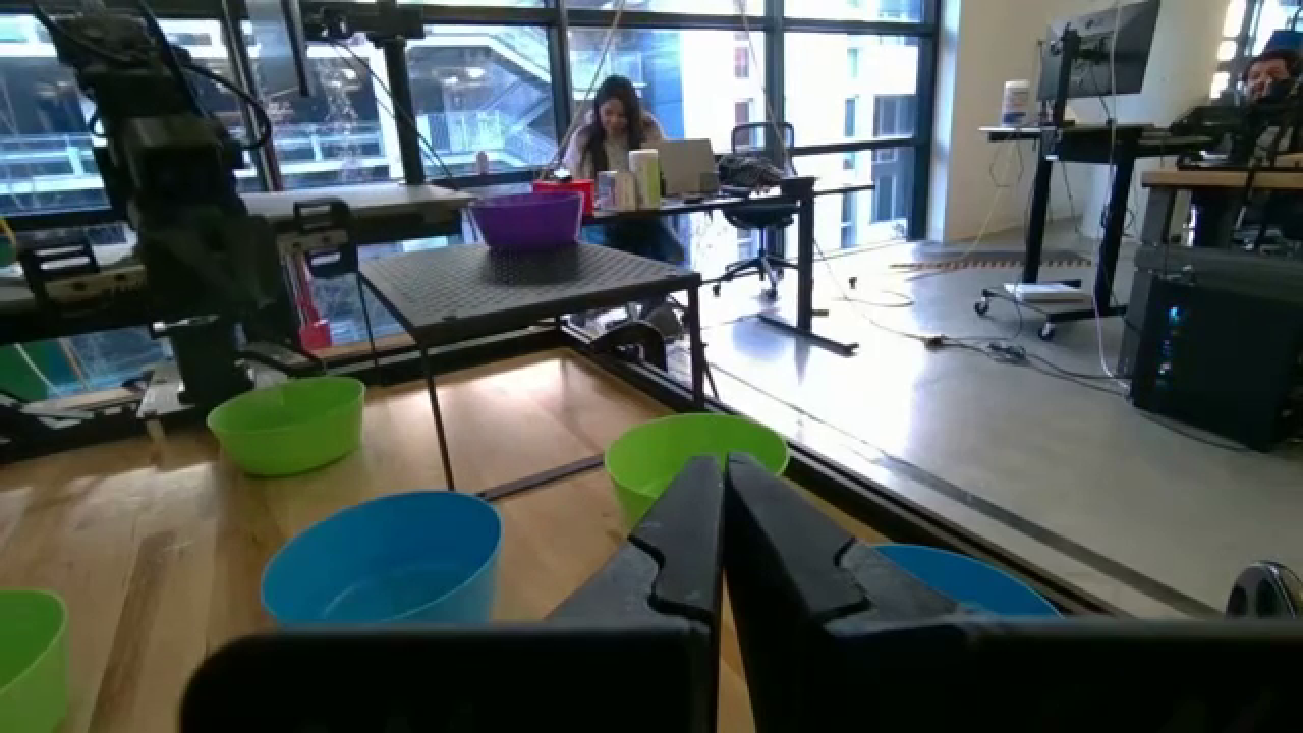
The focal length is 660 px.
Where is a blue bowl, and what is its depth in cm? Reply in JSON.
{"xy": [391, 562], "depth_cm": 39.5}
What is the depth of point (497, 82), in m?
3.43
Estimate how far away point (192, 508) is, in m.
0.49
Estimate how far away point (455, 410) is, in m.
0.65
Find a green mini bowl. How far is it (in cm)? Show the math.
Pixel: (666, 440)
Endpoints: (613, 484), (769, 428)
Apparent size = sqrt((769 - 613)**2 + (484 - 428)**2) = 166 px
Actual size ~ 11.4 cm
Depth = focal length * actual size / apparent size = 660 * 11.4 / 166 = 45.3 cm
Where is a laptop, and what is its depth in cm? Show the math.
Pixel: (685, 153)
Endpoints: (662, 169), (715, 164)
Apparent size = sqrt((715 - 662)**2 + (169 - 164)**2) = 53 px
Actual size ~ 21.4 cm
Depth = focal length * actual size / apparent size = 660 * 21.4 / 53 = 266.5 cm
